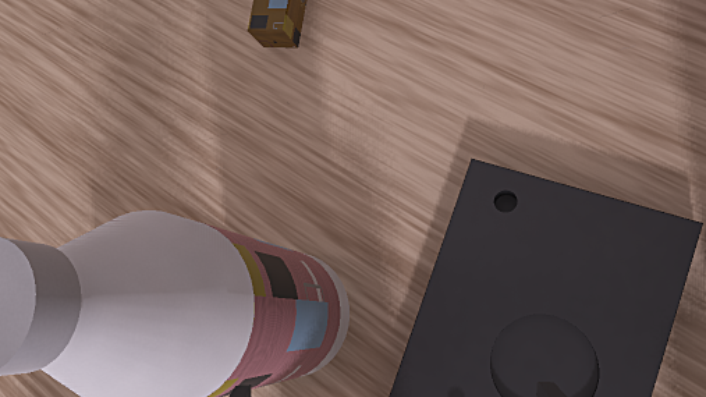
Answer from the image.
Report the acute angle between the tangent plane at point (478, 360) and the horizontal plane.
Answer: roughly 0 deg
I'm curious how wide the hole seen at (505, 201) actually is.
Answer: roughly 1.0 cm
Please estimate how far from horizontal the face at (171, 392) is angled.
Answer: roughly 63 deg
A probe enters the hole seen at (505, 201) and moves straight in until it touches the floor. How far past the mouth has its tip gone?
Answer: roughly 1.0 cm
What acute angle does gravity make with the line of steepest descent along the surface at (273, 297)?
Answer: roughly 0 deg
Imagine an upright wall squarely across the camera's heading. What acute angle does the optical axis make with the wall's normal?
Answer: roughly 70 deg
